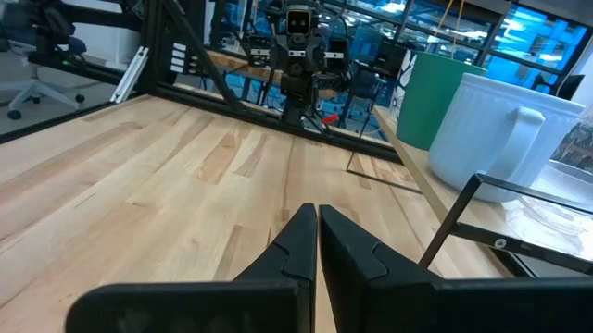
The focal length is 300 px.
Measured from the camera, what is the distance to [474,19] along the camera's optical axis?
14.763 ft

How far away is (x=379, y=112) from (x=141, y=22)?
0.580 meters

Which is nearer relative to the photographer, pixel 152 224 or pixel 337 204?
pixel 152 224

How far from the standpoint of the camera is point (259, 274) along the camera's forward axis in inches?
2.34

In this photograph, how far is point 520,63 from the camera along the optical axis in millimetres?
4555

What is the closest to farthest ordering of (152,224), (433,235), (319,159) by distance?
(152,224)
(433,235)
(319,159)

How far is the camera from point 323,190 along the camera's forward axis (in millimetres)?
523

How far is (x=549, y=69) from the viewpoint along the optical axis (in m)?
4.504

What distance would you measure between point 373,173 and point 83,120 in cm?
56.0

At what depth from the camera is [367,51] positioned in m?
4.790

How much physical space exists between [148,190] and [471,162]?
35.9cm

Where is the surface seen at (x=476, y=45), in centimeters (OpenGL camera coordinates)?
(280.3, 183.2, -459.3)

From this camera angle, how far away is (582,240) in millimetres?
231

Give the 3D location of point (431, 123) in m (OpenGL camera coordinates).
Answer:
(0.156, 0.047, -0.344)

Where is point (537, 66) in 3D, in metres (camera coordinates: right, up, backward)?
(3.683, 1.492, -4.510)

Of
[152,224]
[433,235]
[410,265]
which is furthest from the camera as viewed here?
[433,235]

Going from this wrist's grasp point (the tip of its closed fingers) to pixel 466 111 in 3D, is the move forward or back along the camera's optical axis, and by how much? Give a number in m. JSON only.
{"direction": "forward", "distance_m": 0.125}

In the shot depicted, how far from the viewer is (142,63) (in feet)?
2.210

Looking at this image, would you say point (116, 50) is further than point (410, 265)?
Yes

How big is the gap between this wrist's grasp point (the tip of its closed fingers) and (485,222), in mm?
165

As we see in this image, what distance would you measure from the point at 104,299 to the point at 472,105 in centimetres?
26.0

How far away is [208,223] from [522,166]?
0.312 metres

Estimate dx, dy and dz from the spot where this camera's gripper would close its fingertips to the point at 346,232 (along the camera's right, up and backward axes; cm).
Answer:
(0.4, 0.0, 2.8)

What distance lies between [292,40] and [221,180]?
303mm

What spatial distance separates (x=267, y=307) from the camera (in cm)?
3.5

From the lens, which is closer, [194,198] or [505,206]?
[505,206]

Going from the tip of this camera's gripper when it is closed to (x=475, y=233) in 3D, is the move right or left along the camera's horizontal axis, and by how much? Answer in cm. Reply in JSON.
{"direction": "right", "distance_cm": 11.2}
